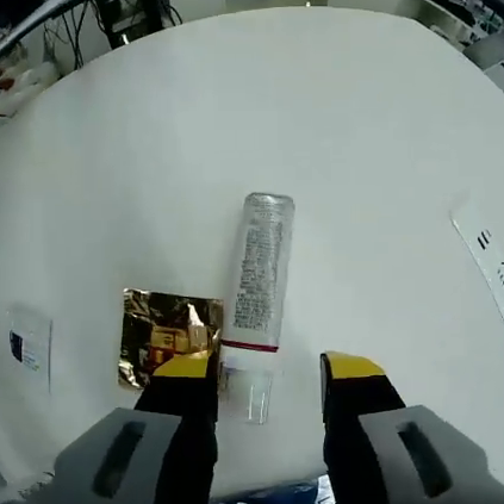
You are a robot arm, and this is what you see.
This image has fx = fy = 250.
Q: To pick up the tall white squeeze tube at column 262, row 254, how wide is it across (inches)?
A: 1.0
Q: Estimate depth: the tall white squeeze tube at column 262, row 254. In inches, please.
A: 4.5
